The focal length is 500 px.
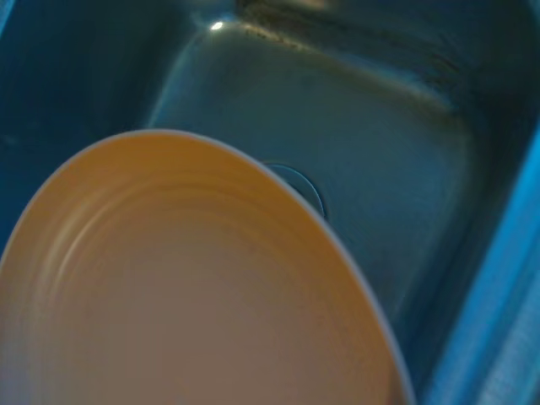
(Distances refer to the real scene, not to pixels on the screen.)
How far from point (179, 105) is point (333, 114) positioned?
0.524ft

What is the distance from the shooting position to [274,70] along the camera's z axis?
0.477 meters

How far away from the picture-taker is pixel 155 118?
51.1 cm

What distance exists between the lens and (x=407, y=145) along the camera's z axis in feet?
1.406

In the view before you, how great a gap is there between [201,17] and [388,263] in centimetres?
29.6

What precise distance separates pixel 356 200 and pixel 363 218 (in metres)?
0.017

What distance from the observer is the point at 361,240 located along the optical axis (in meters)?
0.432

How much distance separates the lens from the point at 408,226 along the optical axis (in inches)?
16.55

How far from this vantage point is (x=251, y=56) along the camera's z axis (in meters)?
0.487

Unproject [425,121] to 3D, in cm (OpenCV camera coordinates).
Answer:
(12.5, -7.1, 42.6)

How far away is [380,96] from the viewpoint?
0.440 meters

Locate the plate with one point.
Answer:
[177,286]

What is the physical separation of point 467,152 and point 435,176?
3.1 cm

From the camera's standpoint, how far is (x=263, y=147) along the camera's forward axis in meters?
0.472

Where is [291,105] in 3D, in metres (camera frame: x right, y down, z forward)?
(0.013, -0.092, 0.468)
